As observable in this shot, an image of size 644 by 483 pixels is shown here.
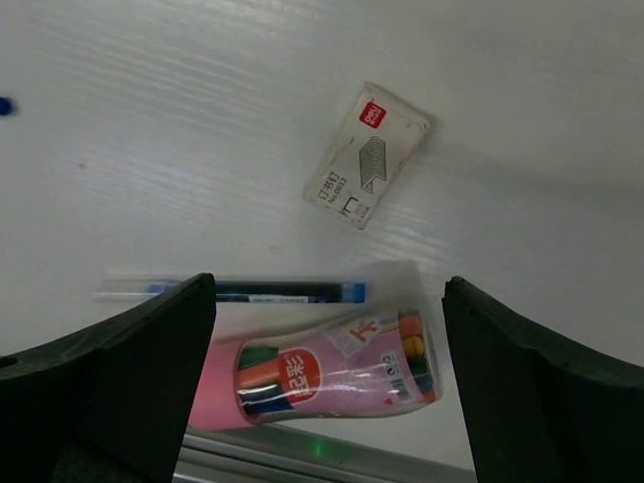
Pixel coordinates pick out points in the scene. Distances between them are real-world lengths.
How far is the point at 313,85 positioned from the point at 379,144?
0.122 feet

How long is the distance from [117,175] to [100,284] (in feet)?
0.21

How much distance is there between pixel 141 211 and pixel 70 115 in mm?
52

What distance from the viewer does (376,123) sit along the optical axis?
0.18 m

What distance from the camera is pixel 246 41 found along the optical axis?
181 mm

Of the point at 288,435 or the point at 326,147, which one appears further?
the point at 288,435

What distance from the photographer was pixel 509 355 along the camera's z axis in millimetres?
88

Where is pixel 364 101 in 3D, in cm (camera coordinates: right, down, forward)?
(1.7, -5.6, 17.6)

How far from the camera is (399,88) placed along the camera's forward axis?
0.18m

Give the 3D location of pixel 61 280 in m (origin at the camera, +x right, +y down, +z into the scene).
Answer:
(-0.139, 0.021, 0.246)

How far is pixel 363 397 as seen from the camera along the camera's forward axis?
199 millimetres

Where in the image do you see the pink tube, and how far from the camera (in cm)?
[324,378], 20.4 cm

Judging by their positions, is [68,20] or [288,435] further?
[288,435]

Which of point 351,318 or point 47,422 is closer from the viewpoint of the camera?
point 47,422

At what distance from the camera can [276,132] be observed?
0.20 meters

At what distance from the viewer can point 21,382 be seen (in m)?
0.07

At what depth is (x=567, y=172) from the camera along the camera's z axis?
187 millimetres
